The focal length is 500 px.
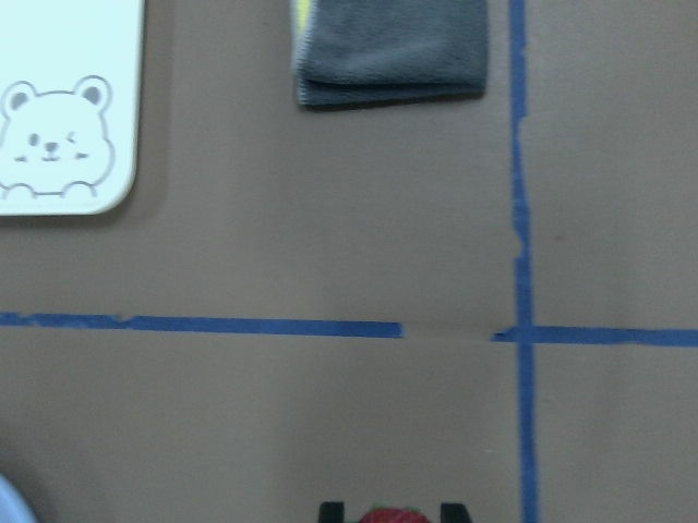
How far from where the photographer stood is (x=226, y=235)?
0.348m

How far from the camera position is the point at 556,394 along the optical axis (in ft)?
0.976

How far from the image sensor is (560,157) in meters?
0.307

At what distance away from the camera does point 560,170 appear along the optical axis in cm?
30.7

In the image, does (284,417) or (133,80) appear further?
(133,80)

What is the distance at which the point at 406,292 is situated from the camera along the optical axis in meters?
0.321

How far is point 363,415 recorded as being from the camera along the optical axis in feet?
1.055

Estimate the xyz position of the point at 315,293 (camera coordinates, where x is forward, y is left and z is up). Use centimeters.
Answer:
(33.2, 2.3, -2.2)

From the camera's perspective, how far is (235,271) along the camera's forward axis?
1.132ft

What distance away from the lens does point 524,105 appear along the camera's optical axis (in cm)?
31.4

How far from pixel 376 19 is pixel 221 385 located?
0.261m

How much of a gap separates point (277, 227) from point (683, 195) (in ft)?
0.816

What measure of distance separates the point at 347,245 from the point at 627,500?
0.728 feet

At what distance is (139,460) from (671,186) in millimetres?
384

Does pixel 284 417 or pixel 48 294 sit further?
pixel 48 294

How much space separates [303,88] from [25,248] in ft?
0.795

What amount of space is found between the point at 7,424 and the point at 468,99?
0.401m

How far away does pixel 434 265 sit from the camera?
0.318 m

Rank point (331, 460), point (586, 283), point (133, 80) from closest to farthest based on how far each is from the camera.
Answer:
point (586, 283) < point (331, 460) < point (133, 80)

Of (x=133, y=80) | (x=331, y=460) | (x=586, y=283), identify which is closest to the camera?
(x=586, y=283)

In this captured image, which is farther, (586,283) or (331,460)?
(331,460)

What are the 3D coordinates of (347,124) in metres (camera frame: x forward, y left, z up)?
(0.340, 0.002, 0.091)

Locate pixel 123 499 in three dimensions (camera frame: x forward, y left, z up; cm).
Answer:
(34.7, 15.6, -16.6)
